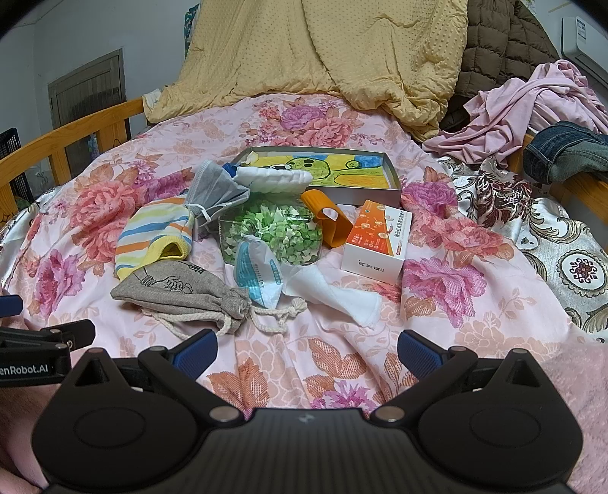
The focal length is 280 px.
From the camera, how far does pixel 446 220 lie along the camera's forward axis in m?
0.424

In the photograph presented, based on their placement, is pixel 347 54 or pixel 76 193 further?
pixel 347 54

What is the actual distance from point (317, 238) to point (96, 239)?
0.329m

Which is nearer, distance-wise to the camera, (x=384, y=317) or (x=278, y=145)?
(x=384, y=317)

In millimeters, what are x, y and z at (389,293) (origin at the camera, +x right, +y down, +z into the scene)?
(100, 35, 332)

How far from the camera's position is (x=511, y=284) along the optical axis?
0.262 meters

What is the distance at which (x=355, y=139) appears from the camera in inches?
28.95

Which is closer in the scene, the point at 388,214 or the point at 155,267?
the point at 155,267

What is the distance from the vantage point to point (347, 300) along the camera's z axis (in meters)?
0.278

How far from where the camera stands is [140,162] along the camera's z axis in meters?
0.481

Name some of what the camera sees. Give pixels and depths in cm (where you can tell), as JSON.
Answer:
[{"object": "drawing", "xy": [323, 167], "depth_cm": 62.9}, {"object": "orange lid", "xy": [323, 220]}, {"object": "yellow quilt", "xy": [323, 57], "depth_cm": 80.7}, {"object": "orange-white box", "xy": [376, 243], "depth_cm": 34.4}, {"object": "grey face mask", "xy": [217, 186], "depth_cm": 35.1}, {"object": "wrapped mask packet", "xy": [258, 274], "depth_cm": 29.0}]

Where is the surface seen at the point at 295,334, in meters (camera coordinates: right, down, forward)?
(-0.012, 0.071, 0.276)

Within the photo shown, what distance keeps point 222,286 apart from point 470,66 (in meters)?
0.909

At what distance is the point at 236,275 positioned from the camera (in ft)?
0.966

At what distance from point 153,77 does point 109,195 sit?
1.320 metres

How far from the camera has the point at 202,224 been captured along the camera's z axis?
0.388 meters

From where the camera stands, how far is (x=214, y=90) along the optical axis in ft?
2.834

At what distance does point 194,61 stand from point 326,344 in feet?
4.289
